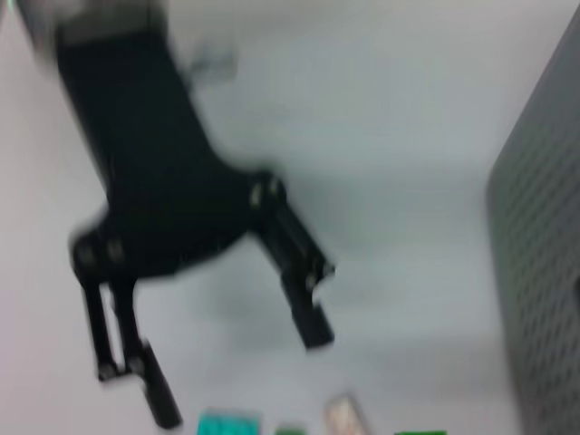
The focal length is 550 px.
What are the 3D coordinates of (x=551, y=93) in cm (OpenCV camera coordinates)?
(13.1, -6.5, 28.4)

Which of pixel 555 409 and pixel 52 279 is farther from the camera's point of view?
pixel 52 279

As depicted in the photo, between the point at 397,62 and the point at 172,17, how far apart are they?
168mm

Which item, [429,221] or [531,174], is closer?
[531,174]

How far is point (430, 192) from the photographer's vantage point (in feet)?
1.15

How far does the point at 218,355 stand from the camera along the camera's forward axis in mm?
300

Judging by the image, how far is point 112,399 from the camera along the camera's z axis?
28.8 cm

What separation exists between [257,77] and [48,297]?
0.648ft

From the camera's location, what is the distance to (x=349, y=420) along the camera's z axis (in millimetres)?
287

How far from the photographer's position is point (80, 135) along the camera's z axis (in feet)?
1.18

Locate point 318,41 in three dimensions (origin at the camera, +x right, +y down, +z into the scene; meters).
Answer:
(0.017, -0.131, 0.404)

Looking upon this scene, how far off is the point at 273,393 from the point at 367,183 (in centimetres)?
14.2

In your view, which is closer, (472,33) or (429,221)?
(429,221)

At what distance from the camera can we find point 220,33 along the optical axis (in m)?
0.40

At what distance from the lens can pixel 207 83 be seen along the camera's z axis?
383 millimetres

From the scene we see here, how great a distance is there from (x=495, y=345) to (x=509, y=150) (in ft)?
0.39

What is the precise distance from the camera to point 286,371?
29.7 cm
